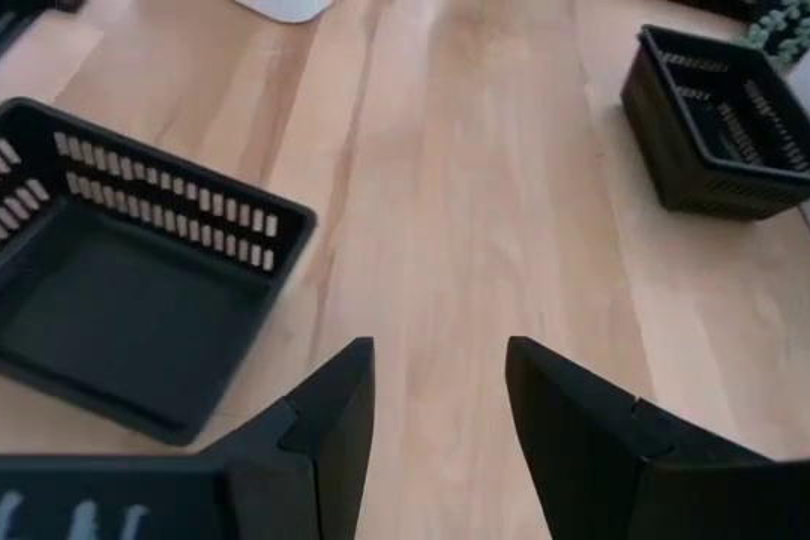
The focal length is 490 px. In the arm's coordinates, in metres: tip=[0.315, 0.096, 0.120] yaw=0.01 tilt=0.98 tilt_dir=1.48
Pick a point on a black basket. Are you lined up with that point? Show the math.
Black basket: at (102, 263)
Going straight down, the gripper lands at: (376, 480)
Gap right in the picture ≈ -0.138 m
Gap up in the picture ≈ 0.092 m
Picture right, in the arm's axes = (cos(yaw), sin(yaw)) = (cos(0.01), sin(0.01)) = (1.000, 0.010)
Picture up, in the arm's axes = (-sin(yaw), cos(yaw)) = (-0.010, 1.000)
Move = gap right × picture right + gap up × picture up = -0.138 × (1.000, 0.010) + 0.092 × (-0.010, 1.000) = (-0.139, 0.091) m
New position = tip + move = (0.315, 0.096) + (-0.139, 0.091) = (0.176, 0.187) m
Distance to move = √((-0.139)² + 0.091²) = 0.166 m
Lined up (within 0.02 m)? 0.166 ≥ 0.02, so no
